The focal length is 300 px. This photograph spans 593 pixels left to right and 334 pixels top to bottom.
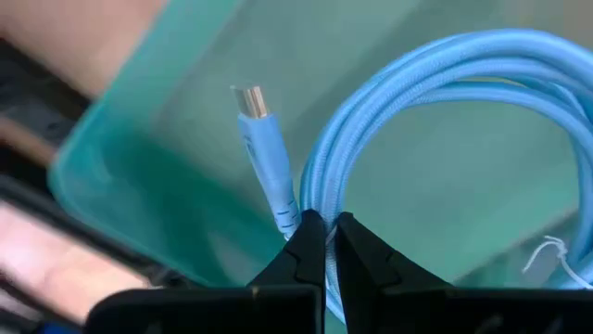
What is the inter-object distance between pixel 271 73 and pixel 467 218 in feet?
0.530

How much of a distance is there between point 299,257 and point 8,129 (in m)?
0.202

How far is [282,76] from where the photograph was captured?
16.0 centimetres

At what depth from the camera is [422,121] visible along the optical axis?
17.1 centimetres

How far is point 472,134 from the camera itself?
173 mm

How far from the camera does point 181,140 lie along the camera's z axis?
182mm

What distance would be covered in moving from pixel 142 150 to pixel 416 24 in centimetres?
16.7

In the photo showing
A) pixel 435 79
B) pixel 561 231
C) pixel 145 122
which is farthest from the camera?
pixel 561 231

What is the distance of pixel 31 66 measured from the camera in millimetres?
161

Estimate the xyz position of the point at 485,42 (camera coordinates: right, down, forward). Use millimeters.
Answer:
(59, -40, 94)

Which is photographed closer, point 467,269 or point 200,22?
point 200,22

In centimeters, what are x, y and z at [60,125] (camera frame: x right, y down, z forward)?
(-13.5, -2.5, 16.8)

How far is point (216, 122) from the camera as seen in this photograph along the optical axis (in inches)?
6.89

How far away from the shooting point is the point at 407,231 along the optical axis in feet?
0.696

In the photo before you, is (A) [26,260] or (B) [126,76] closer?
(B) [126,76]

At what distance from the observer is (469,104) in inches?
6.50

